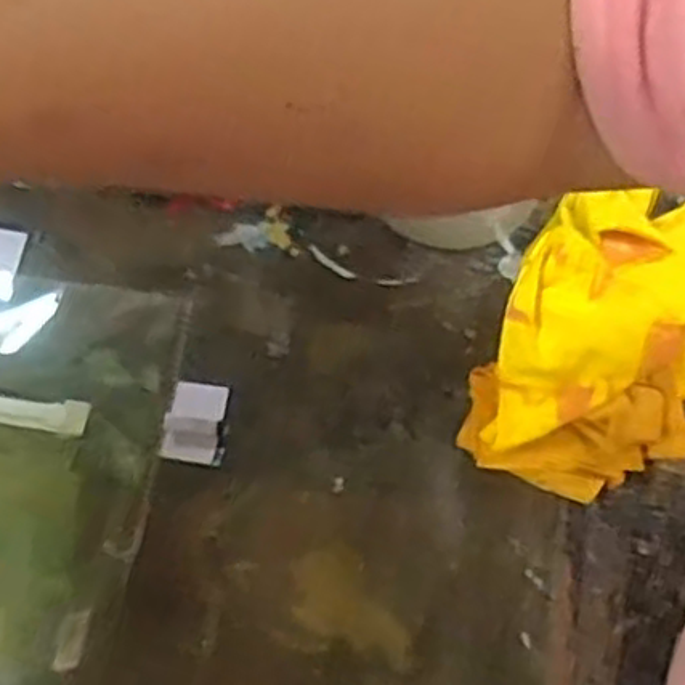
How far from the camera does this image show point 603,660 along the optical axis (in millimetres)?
446

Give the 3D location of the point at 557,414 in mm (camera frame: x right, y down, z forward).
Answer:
(102, 34, 459)

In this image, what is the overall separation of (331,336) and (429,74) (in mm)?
258

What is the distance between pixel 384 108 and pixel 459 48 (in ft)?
0.083

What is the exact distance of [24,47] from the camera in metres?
0.193

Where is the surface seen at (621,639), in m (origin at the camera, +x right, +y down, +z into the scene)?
(0.130, 0.138, 0.450)

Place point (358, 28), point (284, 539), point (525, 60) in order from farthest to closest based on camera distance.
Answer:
point (284, 539)
point (525, 60)
point (358, 28)

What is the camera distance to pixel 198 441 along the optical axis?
1.573 feet

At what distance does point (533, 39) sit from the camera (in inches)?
10.15

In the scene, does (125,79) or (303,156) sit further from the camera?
(303,156)

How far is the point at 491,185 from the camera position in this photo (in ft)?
0.912

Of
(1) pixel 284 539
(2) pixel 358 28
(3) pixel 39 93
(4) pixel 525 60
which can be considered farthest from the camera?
(1) pixel 284 539

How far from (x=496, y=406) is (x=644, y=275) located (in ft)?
0.317

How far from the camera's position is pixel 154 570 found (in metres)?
0.621

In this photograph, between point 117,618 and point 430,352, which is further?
point 430,352

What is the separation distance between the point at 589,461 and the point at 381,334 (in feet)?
0.397

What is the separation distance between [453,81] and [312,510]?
38.2 centimetres

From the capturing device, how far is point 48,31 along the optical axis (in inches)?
7.66

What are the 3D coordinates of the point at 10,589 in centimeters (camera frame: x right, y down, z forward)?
(-15.7, 11.7, 45.8)

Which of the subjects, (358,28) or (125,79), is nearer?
(125,79)

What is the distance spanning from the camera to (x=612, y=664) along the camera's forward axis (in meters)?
0.445

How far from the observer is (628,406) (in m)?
0.459

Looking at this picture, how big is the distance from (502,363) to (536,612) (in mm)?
118
